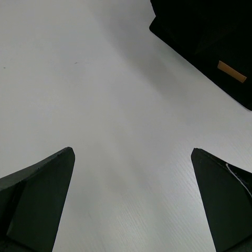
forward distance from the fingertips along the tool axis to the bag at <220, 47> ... 22.5 cm.
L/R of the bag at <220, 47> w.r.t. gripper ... Right.
